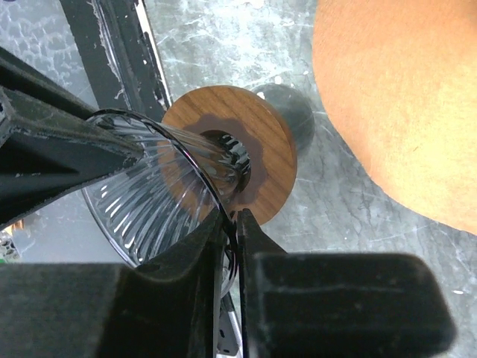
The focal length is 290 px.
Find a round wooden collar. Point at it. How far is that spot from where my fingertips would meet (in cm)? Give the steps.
Where the fingertips would meet: pixel (238, 210), depth ≈ 14.9 cm
Round wooden collar: pixel (214, 107), depth ≈ 18.0 cm
Ahead = object depth − fingertip depth = 18.0 − 14.9 = 3.1 cm
Right of the fingertips ≈ -1.5 cm
Down from the fingertips ≈ -5.9 cm
Straight-line distance = √(ahead² + right² + down²) = √(3.1² + (-1.5)² + (-5.9)²) = 6.8 cm
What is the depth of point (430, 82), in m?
0.097
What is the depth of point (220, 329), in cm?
45.5
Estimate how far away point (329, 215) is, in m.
0.331
